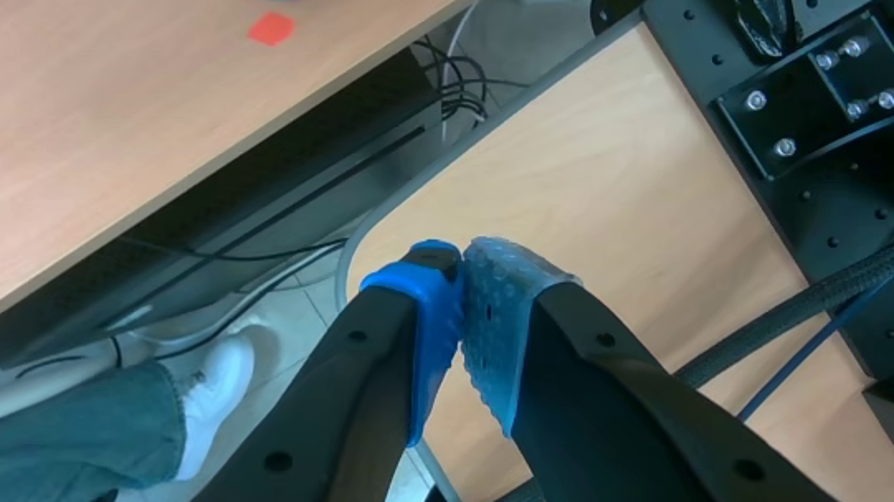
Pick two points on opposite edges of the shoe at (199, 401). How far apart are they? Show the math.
Real size ≈ 7.6 cm
Edge pixels: (185, 393), (225, 417)
Size in the image = √((225 − 185)² + (417 − 393)²) = 47 px
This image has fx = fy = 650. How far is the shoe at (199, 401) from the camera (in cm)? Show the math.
Distance from the camera = focal length × real size ÷ size in the image = 650 × 7.6 ÷ 47 = 105.1 cm
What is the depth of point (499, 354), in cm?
11.6
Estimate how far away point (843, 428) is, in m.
0.371
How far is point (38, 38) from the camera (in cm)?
41.8
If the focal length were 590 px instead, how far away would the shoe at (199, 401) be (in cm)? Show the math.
Distance from the camera = focal length × real size ÷ size in the image = 590 × 7.6 ÷ 47 = 95.4 cm
